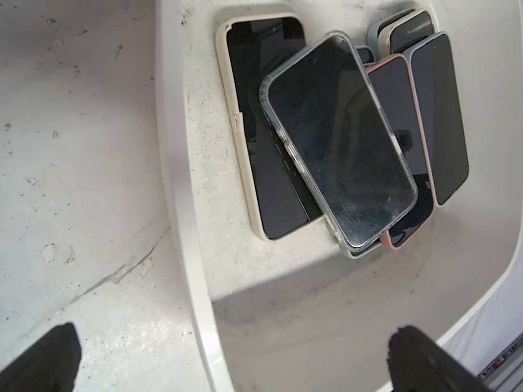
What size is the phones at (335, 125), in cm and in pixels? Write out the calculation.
Physical size ≈ 16.2 cm
Edge pixels: (294, 54), (393, 225)
Size in the image = √((393 − 294)² + (225 − 54)²) = 198 px
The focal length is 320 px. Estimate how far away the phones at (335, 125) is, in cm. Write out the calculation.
Distance = focal length × physical size ÷ size in the image = 320 × 16.2 ÷ 198 = 26.2 cm
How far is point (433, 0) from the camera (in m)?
0.296
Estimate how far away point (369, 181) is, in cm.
26.4
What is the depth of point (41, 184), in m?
0.172
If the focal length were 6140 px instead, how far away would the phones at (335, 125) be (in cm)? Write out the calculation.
Distance = focal length × physical size ÷ size in the image = 6140 × 16.2 ÷ 198 = 502.4 cm
